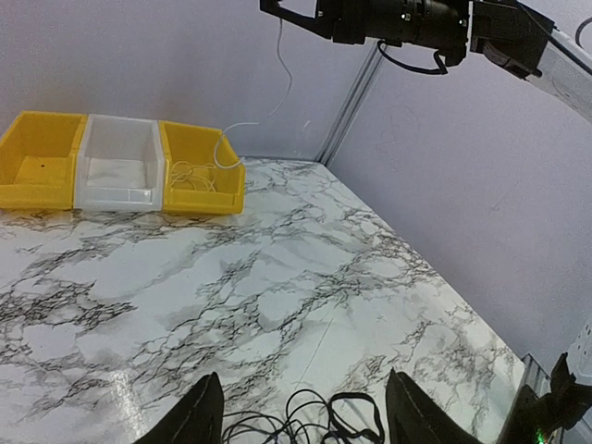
| measured depth of the point at (216, 162) | 52 centimetres |
| the point at (203, 89) distance from viewpoint | 53 centimetres |
| lens-to-point at (513, 59) distance | 21 centimetres |
| the point at (410, 104) depth from viewpoint | 68 centimetres |
| lens-to-point at (178, 272) distance | 35 centimetres |
| depth at the point at (446, 341) | 44 centimetres |
| distance camera to the point at (104, 314) | 26 centimetres |
| direct distance the point at (104, 314)–the point at (513, 59) | 46 centimetres |
